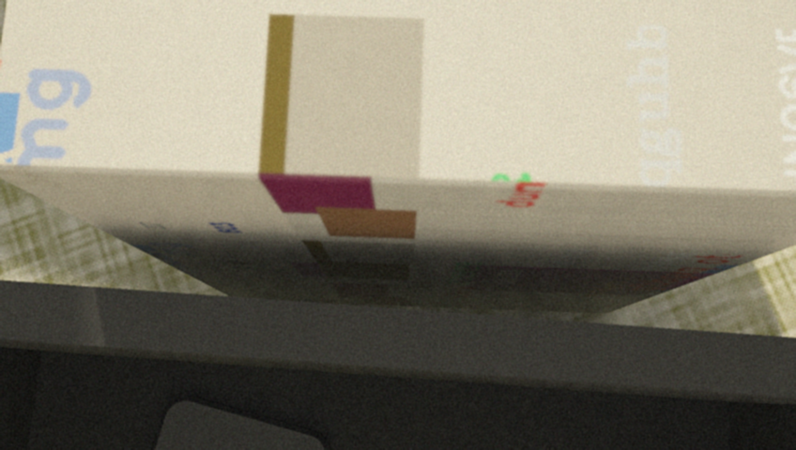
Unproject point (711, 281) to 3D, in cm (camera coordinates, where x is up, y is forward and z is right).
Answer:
(-2.3, 34.7, 12.9)

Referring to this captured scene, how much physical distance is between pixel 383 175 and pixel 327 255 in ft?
0.272

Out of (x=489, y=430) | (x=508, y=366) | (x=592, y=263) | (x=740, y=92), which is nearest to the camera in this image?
(x=740, y=92)

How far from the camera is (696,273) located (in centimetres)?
22.3

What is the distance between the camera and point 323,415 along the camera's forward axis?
0.335m

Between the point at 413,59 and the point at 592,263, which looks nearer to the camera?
the point at 413,59

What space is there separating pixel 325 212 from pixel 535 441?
204 millimetres

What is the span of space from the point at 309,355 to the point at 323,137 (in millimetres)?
56

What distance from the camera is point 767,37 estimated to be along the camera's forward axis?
0.459 feet

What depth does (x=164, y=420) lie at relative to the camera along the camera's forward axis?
32.7 cm

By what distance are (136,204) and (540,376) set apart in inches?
3.43

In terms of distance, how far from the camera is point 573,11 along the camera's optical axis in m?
0.141

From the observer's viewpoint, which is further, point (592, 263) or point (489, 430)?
point (489, 430)

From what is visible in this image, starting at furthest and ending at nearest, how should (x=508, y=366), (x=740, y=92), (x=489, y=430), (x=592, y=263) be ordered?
(x=489, y=430)
(x=592, y=263)
(x=508, y=366)
(x=740, y=92)

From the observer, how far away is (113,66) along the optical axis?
0.458ft

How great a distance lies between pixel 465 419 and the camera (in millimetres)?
334

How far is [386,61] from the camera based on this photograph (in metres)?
0.139

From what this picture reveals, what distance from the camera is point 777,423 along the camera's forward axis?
0.290 meters

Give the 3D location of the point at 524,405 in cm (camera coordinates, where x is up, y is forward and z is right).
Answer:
(-7.2, 33.5, 5.0)

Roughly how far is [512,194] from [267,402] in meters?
0.221

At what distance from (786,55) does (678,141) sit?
0.024 m

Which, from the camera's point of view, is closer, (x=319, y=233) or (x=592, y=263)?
(x=319, y=233)

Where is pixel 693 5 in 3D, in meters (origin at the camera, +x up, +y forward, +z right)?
(0.037, 0.141, 0.049)
